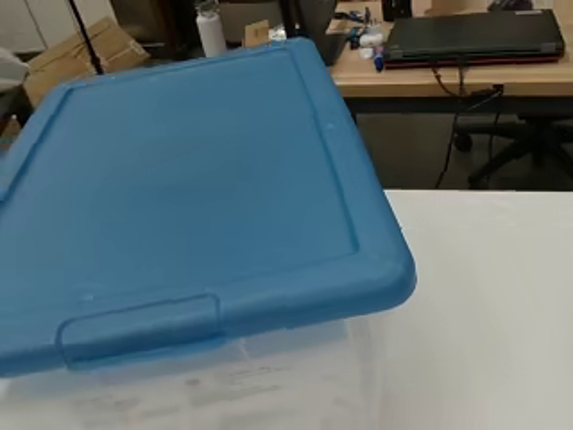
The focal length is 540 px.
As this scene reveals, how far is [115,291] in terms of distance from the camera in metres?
0.30

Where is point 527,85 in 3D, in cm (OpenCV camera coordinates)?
(44.5, -24.3, 102.4)

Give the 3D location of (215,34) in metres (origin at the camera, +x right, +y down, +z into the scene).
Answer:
(-0.231, -0.569, 1.723)

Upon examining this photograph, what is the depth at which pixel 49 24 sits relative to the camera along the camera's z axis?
147.93 inches

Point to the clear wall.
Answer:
[224, 380]

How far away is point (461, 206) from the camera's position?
63.9cm

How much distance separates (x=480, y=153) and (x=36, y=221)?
1983 millimetres

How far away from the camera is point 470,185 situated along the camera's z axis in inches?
77.92

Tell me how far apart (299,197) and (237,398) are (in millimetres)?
132

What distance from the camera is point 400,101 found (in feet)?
3.69

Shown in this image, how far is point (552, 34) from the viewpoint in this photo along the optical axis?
41.67 inches

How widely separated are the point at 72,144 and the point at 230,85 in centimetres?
15.1

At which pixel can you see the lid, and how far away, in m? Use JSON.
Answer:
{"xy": [188, 189], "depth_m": 0.381}

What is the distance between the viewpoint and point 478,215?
622 millimetres

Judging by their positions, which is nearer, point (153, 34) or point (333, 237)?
point (333, 237)

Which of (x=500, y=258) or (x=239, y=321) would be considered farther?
(x=500, y=258)

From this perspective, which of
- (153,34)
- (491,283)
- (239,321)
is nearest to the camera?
(239,321)

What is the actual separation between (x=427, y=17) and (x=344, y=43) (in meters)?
0.19

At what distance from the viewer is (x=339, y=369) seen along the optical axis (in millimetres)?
339
